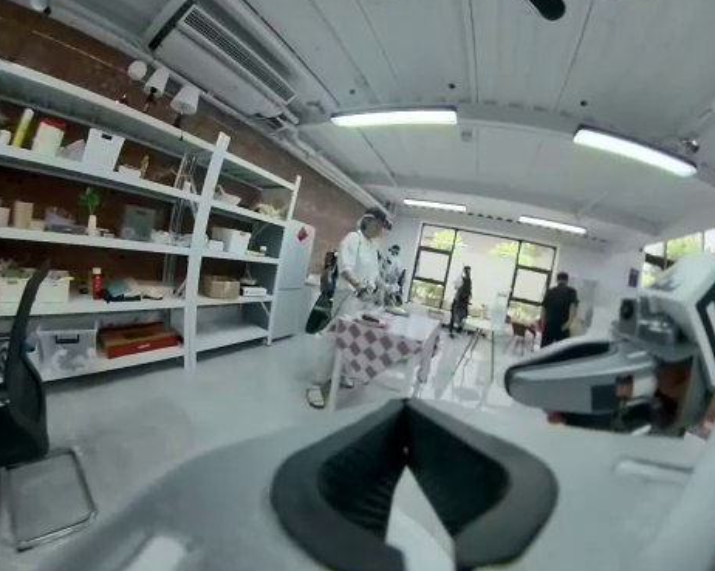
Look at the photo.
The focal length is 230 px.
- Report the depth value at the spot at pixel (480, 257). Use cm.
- approximately 480.9 cm
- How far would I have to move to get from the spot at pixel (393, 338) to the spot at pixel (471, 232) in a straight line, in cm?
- approximately 449.1 cm
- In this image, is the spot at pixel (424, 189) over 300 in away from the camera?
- no
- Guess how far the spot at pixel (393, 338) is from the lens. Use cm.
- approximately 138.2 cm
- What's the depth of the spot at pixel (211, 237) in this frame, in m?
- approximately 2.277 m
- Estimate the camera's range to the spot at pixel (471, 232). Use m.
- approximately 4.871 m
